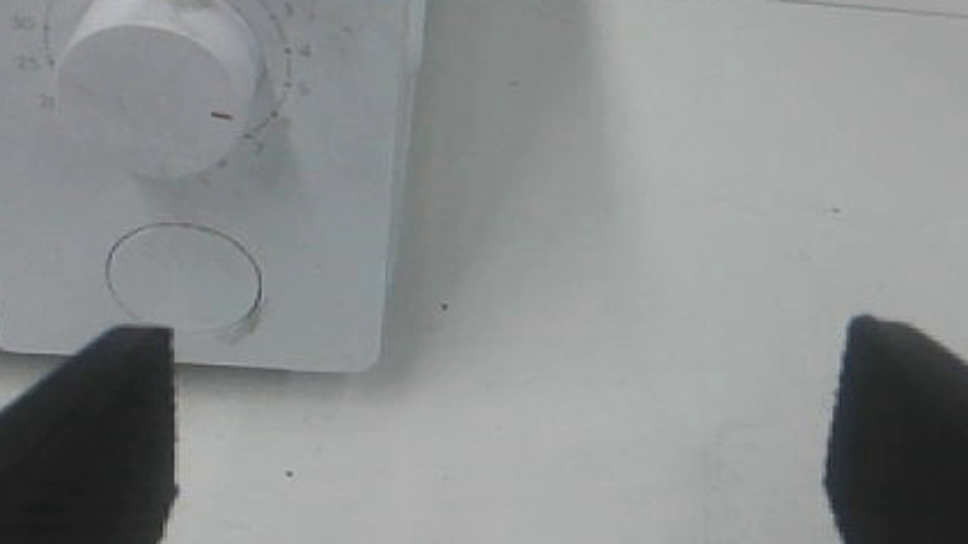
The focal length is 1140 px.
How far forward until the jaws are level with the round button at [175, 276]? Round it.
That'd be 14 centimeters.
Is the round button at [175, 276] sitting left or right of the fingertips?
I'd say left.
